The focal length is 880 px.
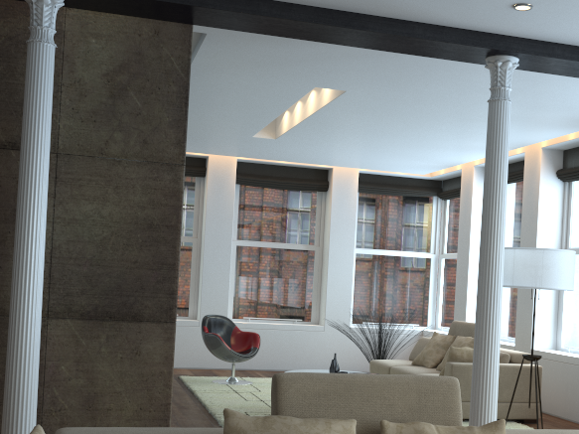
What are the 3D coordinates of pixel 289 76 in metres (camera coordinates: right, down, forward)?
(0.01, -1.16, 7.42)

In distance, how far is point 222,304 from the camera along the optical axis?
41.1 feet

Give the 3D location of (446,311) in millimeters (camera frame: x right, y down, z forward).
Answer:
(2380, 1428, 13180)

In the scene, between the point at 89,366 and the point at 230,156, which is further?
the point at 230,156

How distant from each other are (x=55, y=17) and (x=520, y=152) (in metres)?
6.65

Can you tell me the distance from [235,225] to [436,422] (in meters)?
9.63

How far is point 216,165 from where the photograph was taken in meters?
12.6

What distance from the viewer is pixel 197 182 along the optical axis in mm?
12900

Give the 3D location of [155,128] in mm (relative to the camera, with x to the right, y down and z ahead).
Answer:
(-839, -552, 5678)

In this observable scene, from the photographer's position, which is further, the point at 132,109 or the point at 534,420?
the point at 534,420

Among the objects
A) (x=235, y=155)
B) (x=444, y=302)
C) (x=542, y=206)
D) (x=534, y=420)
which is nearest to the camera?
(x=534, y=420)

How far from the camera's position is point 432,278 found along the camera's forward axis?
13582mm

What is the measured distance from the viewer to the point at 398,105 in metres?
8.26

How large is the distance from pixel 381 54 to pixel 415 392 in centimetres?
354

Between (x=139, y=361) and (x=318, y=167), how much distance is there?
25.4ft

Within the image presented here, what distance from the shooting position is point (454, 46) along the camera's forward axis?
576 cm

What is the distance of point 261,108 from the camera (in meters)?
8.87

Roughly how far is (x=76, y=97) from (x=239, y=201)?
295 inches

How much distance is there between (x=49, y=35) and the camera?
531cm

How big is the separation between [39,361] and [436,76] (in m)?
3.72

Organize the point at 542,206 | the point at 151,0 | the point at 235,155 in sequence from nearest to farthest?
the point at 151,0, the point at 542,206, the point at 235,155

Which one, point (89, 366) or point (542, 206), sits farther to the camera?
point (542, 206)

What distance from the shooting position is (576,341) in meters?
9.55
